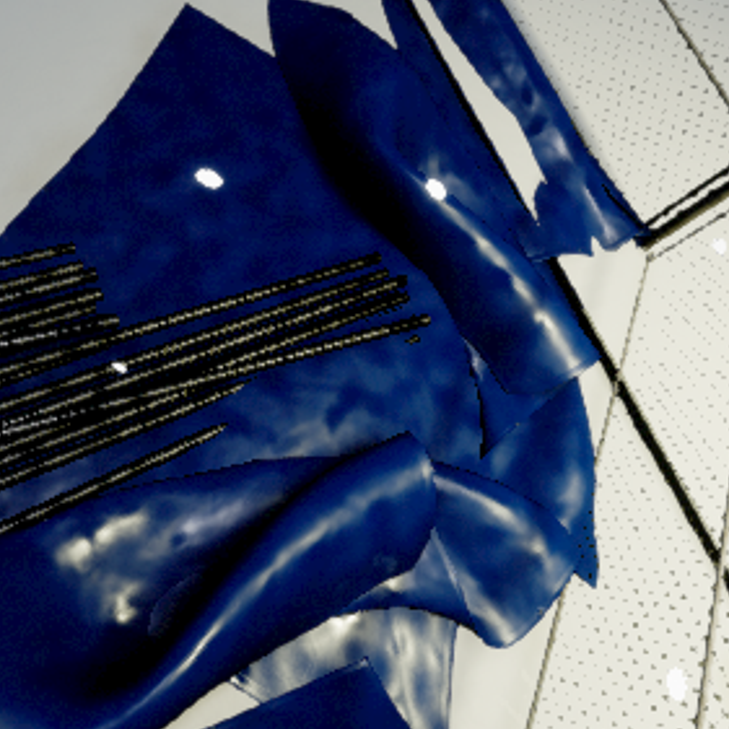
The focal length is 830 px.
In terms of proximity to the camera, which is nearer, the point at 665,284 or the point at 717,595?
the point at 717,595

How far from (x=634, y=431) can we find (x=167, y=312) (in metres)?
3.56

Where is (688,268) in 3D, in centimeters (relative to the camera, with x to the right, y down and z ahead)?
(286, -85, 700)

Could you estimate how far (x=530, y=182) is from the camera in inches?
258

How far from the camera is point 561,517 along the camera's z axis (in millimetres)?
5589

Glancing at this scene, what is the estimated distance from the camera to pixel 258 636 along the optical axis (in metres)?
4.41

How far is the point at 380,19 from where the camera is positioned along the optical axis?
669 cm

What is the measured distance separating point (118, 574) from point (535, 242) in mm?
3766

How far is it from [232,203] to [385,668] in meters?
2.98

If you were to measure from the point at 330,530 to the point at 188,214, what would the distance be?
7.25 feet

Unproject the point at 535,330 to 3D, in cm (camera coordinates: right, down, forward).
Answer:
(122, -26, 577)

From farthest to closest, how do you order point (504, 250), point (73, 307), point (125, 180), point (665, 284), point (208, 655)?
point (665, 284), point (504, 250), point (125, 180), point (73, 307), point (208, 655)

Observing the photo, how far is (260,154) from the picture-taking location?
575cm

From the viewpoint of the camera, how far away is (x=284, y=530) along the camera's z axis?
4.50m

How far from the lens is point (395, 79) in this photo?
19.1ft

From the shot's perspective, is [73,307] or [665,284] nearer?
[73,307]

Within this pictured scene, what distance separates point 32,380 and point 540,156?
4.19 metres

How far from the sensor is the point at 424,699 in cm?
507

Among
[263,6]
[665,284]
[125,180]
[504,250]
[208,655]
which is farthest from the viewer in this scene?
[665,284]

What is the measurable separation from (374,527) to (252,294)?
1604 millimetres

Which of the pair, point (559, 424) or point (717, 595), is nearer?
point (717, 595)

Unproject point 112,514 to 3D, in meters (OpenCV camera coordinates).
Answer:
(-1.24, 0.71, 4.54)

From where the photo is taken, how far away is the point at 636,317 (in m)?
6.55
